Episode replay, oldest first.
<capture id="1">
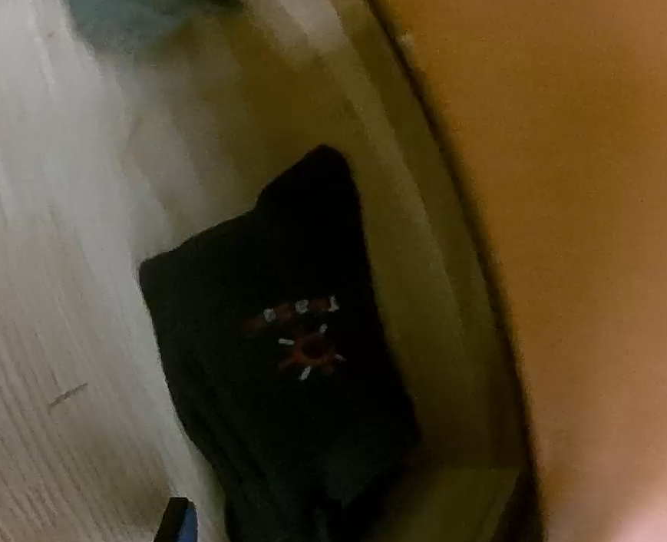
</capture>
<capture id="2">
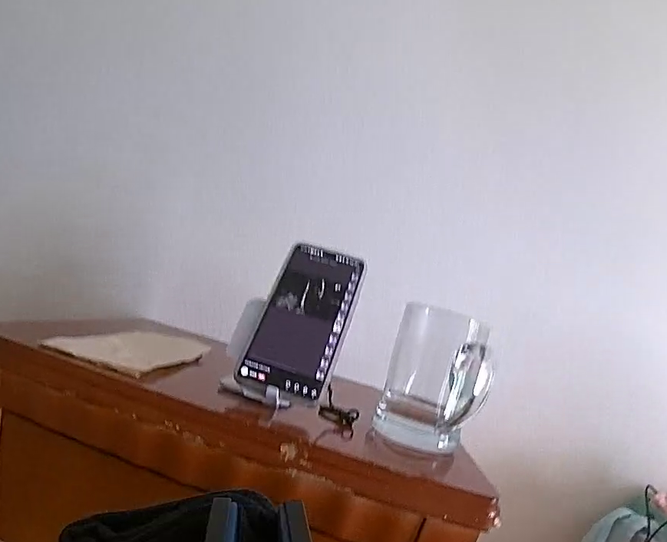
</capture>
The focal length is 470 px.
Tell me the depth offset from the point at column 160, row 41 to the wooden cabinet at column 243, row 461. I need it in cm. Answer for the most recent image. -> around -46.3 centimetres
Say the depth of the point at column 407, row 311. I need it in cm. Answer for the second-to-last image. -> around 17.4 centimetres
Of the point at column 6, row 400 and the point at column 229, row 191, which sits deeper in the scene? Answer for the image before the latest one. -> the point at column 229, row 191
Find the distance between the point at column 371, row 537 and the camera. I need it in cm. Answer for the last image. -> around 30.3 centimetres
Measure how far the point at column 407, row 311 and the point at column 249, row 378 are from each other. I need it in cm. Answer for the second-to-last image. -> around 7.1 centimetres
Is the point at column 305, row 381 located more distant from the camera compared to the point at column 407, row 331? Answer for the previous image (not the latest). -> no
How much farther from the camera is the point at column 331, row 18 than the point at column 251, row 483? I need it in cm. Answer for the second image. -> around 44.0 centimetres
